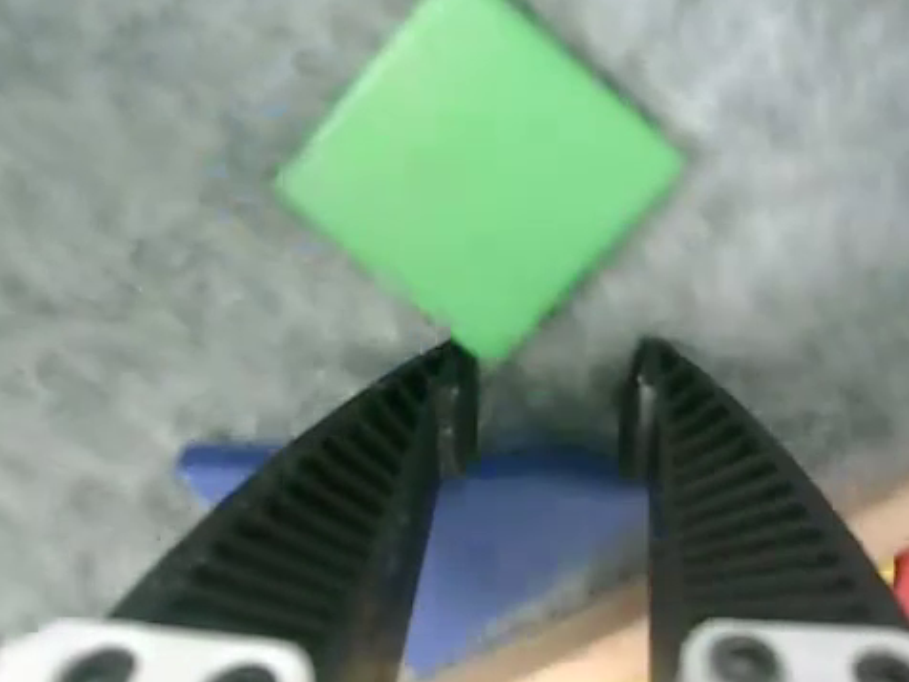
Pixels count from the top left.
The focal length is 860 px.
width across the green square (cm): 3.5
